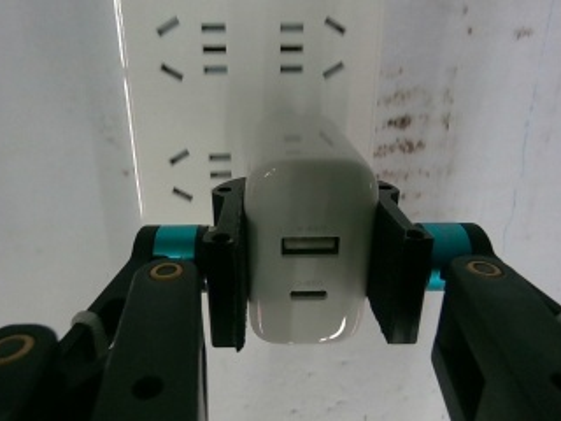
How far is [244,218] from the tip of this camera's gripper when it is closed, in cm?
2.3

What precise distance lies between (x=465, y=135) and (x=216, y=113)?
11.3 centimetres

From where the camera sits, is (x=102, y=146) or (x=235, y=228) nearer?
(x=235, y=228)

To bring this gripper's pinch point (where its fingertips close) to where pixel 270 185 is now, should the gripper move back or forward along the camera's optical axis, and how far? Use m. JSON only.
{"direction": "back", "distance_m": 0.024}

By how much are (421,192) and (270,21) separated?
0.104m

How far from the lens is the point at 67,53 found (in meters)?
0.143

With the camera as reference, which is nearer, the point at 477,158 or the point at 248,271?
the point at 248,271

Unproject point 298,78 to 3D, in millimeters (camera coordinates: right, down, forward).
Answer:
(6, -45, 129)

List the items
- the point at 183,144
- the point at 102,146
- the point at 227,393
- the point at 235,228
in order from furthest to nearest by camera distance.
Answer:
the point at 227,393 → the point at 102,146 → the point at 183,144 → the point at 235,228

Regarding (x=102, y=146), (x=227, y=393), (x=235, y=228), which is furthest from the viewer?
(x=227, y=393)

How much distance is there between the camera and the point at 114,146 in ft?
0.514

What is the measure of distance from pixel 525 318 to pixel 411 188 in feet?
0.400

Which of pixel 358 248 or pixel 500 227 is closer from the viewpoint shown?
pixel 358 248

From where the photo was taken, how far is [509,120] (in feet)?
0.569

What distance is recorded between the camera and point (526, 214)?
0.191 meters

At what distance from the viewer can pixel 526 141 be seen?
0.178m

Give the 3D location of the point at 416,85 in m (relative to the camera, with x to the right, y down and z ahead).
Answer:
(0.057, -0.053, 0.163)

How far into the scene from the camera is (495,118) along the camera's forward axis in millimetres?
172

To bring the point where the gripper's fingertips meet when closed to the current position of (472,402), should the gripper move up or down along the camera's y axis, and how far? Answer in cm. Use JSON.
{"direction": "down", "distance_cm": 2.7}

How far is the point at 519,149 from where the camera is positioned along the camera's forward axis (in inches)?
7.04

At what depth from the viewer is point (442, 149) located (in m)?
0.174

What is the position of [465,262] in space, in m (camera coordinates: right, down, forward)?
(0.037, 0.010, 0.077)

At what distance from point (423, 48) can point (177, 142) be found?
0.107 meters

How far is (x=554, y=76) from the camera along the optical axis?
169 millimetres

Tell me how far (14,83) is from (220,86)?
8.6 cm

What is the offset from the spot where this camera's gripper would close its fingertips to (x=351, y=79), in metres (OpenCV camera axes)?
(0.020, -0.051, 0.019)

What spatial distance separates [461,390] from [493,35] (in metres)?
0.149
